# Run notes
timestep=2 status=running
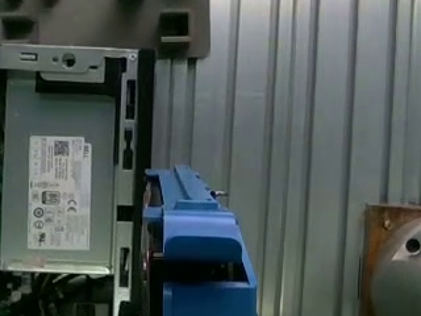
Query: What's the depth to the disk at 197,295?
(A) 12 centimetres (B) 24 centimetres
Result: A
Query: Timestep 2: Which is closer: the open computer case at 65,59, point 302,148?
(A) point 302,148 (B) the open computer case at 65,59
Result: B
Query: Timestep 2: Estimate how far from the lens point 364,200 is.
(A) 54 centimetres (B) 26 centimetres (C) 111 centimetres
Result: A
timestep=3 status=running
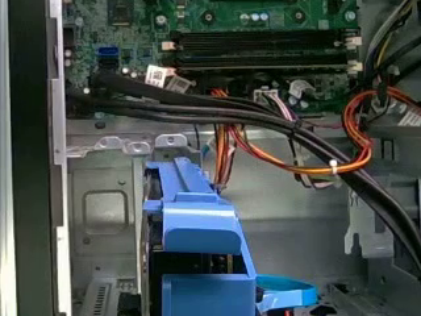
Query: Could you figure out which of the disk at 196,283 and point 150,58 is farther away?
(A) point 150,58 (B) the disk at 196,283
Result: A
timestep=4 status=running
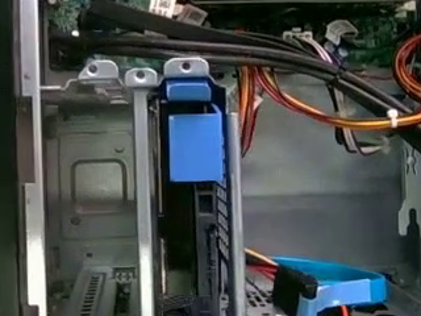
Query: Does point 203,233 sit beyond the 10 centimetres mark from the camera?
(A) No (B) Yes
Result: B
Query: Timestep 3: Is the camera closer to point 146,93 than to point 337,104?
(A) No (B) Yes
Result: B
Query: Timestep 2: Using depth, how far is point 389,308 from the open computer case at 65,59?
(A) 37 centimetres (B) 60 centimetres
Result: A
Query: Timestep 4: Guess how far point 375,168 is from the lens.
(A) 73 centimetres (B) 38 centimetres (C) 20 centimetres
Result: B
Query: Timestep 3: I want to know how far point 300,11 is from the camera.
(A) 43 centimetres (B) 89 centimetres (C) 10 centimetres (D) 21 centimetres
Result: A
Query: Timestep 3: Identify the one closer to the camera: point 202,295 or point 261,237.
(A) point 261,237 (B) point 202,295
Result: B
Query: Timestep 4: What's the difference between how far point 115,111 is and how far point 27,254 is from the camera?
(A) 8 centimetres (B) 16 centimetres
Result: B
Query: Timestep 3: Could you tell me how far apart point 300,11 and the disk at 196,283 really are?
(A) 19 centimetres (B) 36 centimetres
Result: B
